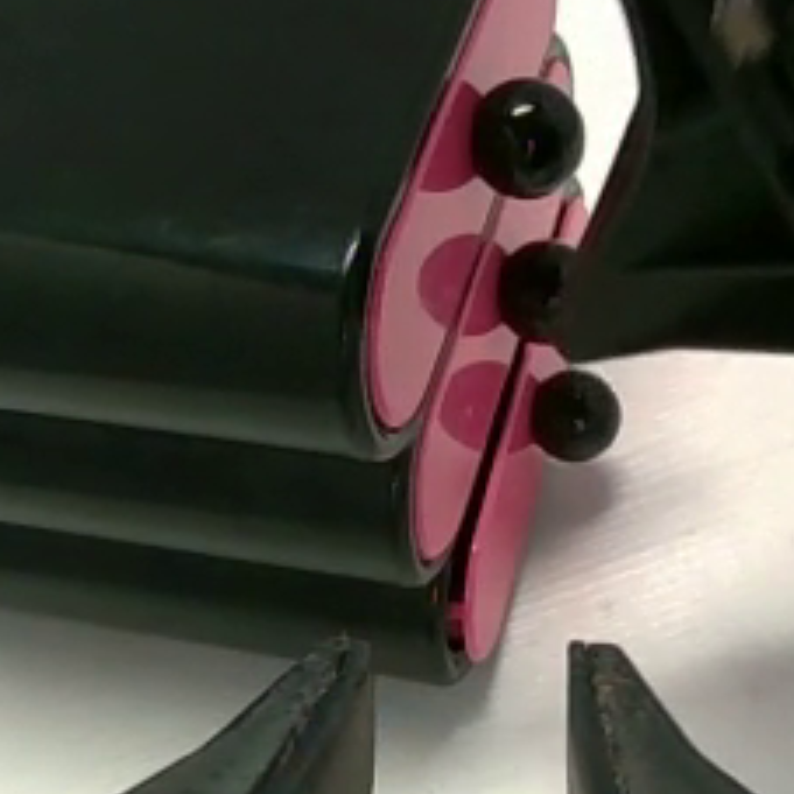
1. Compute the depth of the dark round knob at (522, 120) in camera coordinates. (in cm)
Roughly 35 cm from the viewpoint.
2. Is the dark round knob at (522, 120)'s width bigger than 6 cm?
no
